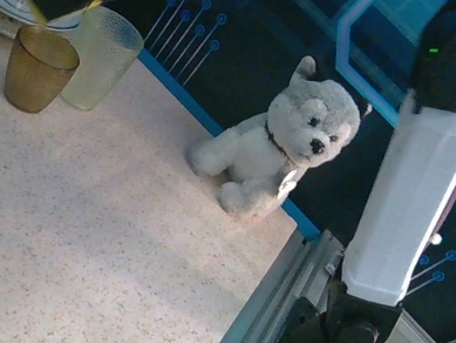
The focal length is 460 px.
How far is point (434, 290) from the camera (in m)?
0.756
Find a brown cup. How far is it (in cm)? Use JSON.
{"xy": [43, 61], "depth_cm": 48.0}
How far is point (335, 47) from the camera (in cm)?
69.5
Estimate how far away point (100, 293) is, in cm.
44.6
